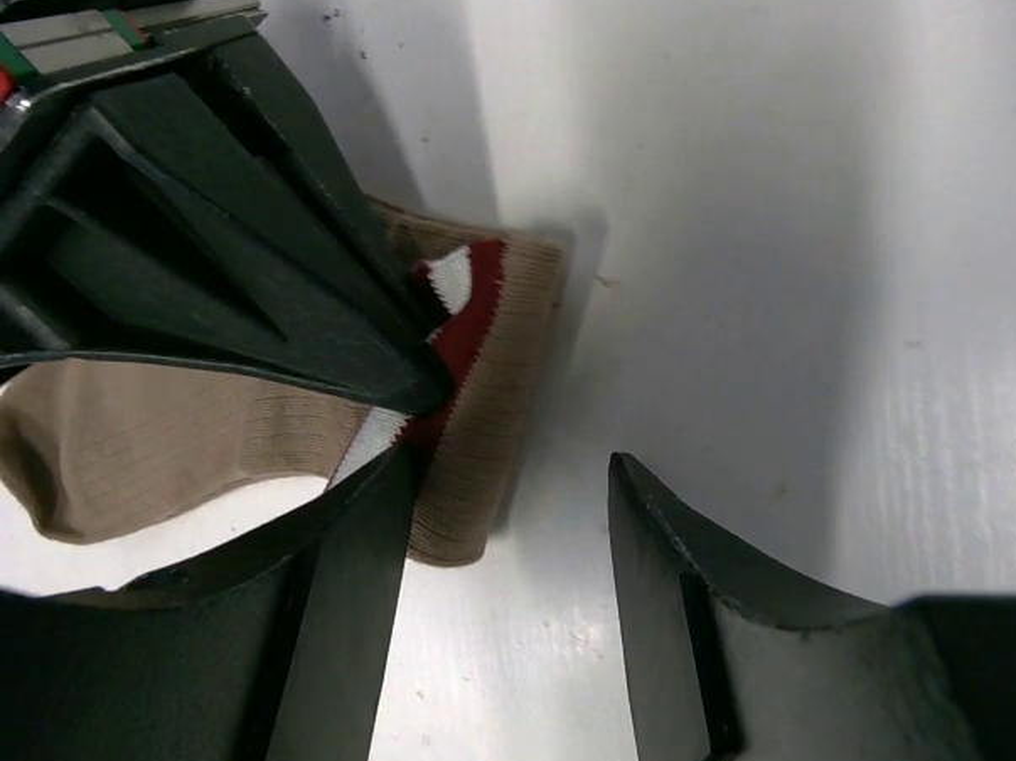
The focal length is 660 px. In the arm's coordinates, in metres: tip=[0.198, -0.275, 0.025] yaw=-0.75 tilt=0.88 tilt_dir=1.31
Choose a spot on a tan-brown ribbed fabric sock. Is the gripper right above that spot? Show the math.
Tan-brown ribbed fabric sock: pixel (113, 448)
Going straight down, the gripper lands at: (524, 459)
Error right in the image ≈ -0.183 m
Error up in the image ≈ -0.020 m
Image right, in the arm's axes = (cos(yaw), sin(yaw)) = (cos(-0.75), sin(-0.75)) = (0.732, -0.682)
Image up, in the arm's axes = (-sin(yaw), cos(yaw)) = (0.682, 0.732)
Move = error right × image right + error up × image up = -0.183 × (0.732, -0.682) + (-0.020) × (0.682, 0.732) = (-0.148, 0.110) m
Goal = tip + move = (0.198, -0.275) + (-0.148, 0.110) = (0.050, -0.165) m
Length of the move = √((-0.148)² + 0.110²) = 0.184 m
Lined up (within 0.02 m)? 0.184 ≥ 0.02, so no
